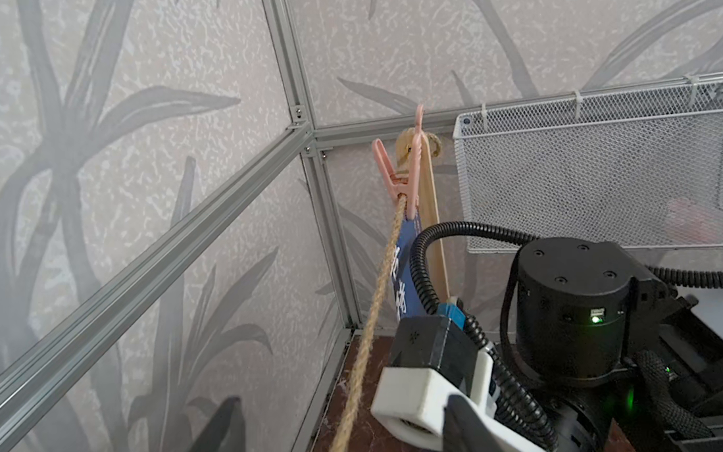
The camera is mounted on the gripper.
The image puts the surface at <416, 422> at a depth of 194 millimetres.
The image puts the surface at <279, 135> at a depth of 707 millimetres.
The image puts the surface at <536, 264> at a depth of 268 millimetres.
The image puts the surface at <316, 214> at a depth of 835 millimetres.
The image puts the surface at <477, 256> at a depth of 829 millimetres.
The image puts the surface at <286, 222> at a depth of 733 millimetres.
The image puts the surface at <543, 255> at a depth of 278 millimetres.
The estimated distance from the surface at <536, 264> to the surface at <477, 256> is 571 millimetres.
